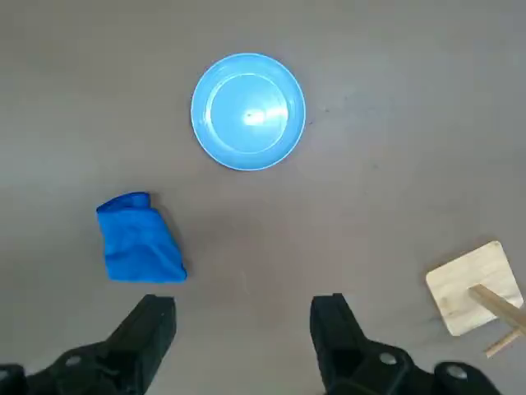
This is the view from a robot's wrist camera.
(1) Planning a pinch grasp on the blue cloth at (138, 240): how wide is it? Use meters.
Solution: Maybe 0.124 m.
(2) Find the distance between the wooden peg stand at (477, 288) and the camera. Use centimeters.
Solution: 62.2 cm, roughly.
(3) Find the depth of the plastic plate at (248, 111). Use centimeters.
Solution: The plastic plate at (248, 111) sits about 56.3 cm away.
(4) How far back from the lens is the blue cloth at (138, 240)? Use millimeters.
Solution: It's 578 mm away.
